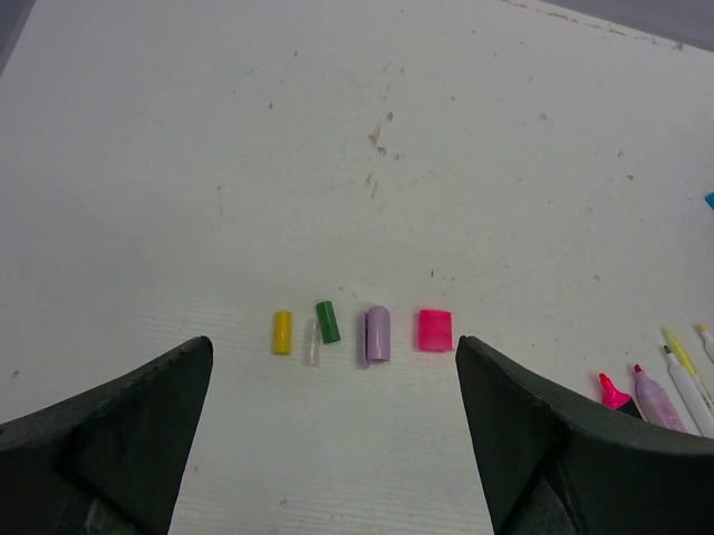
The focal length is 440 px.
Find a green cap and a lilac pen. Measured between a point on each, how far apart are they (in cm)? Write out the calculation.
Green cap: at (326, 314), depth ≈ 32.2 cm
Lilac pen: at (661, 412), depth ≈ 35.1 cm
Gap across the image ≈ 28.3 cm
Depth gap = 35.1 − 32.2 = 2.9 cm
Total distance = √(gap across the image² + depth gap²) = √(28.3² + 2.9²) = 28.4 cm
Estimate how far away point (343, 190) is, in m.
0.364
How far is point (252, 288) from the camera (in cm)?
32.4
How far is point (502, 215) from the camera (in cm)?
39.0
